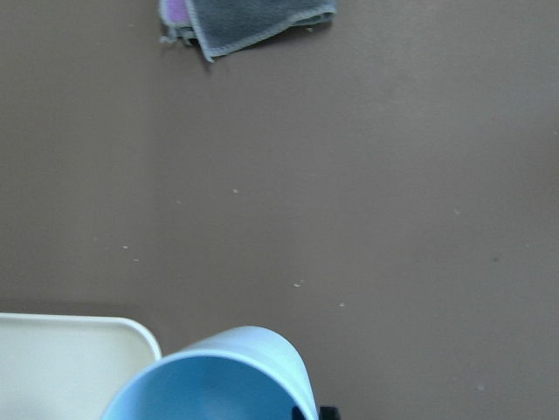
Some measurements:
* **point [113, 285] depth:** 311 mm
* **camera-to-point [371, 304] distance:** 298 mm
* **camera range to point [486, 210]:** 295 mm
